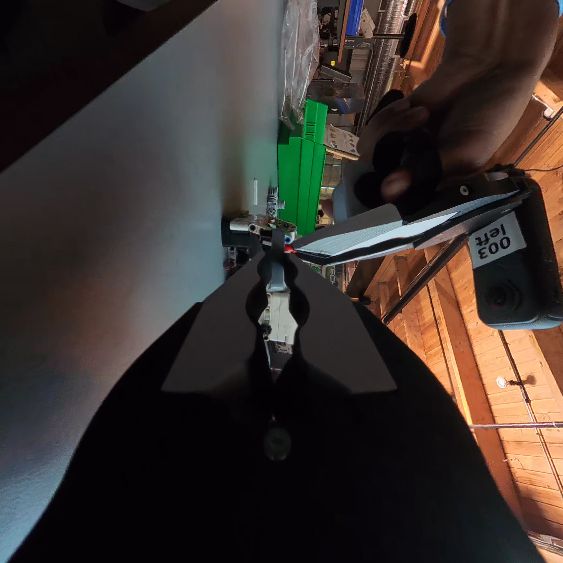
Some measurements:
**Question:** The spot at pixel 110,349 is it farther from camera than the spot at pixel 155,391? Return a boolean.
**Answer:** true

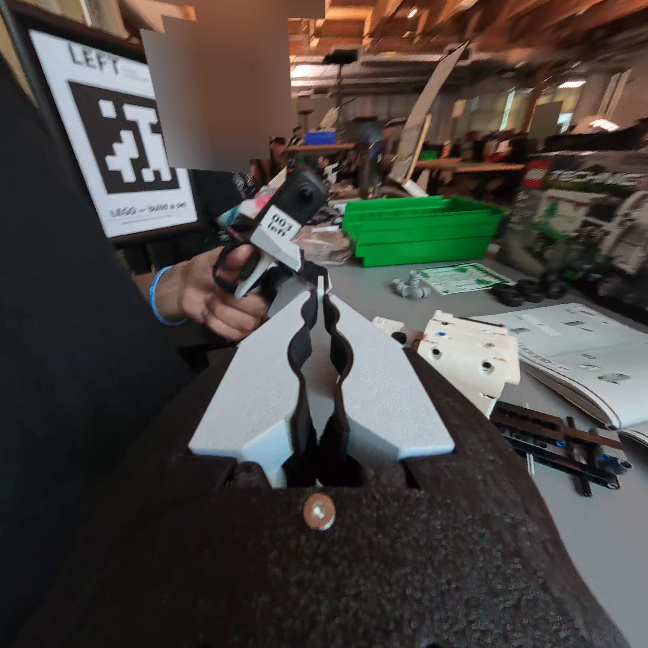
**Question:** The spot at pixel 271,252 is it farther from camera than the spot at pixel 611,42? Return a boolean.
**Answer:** false

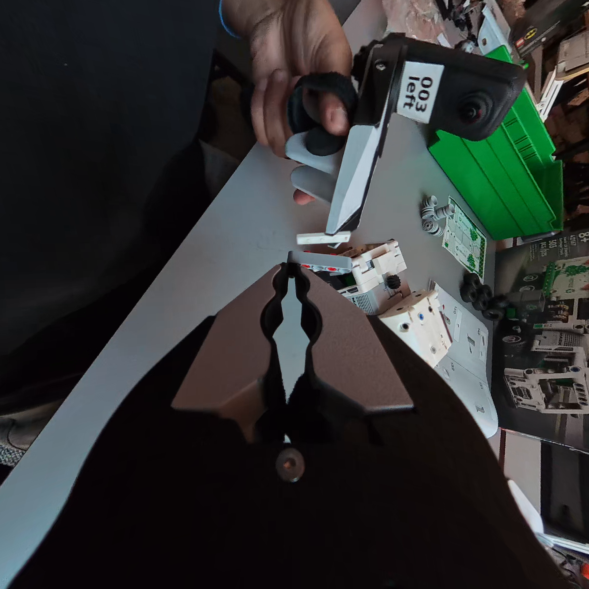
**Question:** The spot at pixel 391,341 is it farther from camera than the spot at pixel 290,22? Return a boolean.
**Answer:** false

